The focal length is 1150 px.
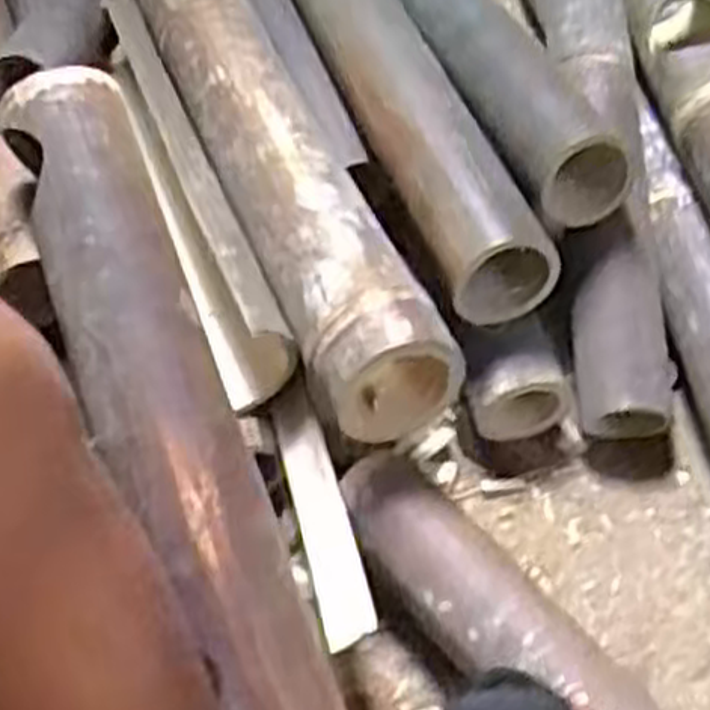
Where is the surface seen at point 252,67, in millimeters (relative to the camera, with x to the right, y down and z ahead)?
(-78, -218, 862)

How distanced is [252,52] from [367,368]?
11.90 inches

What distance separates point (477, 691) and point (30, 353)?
0.365 meters

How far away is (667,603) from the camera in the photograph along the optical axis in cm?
72.5

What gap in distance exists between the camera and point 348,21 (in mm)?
935

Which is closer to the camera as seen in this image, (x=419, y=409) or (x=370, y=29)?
(x=419, y=409)

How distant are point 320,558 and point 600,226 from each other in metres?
0.300

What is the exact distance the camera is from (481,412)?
0.767 meters

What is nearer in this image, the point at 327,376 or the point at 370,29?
the point at 327,376

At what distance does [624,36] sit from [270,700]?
558 millimetres

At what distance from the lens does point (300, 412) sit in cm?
74.9

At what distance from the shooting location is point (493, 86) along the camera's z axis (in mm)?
820

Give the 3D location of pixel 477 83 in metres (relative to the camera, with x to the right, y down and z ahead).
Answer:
(0.090, -0.200, 0.835)

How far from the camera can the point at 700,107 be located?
80.6 cm

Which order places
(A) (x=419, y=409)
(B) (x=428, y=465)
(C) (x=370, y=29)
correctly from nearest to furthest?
1. (A) (x=419, y=409)
2. (B) (x=428, y=465)
3. (C) (x=370, y=29)

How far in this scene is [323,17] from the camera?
3.137 ft

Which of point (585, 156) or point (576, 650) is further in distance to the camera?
point (585, 156)

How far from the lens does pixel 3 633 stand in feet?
1.169

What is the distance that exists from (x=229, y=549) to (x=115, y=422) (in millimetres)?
102

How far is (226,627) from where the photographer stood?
2.081ft

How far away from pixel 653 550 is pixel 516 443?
116 mm

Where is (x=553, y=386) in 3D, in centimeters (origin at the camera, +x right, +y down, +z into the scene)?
(13.0, 2.0, 75.3)

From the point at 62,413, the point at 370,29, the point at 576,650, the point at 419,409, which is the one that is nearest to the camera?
the point at 62,413
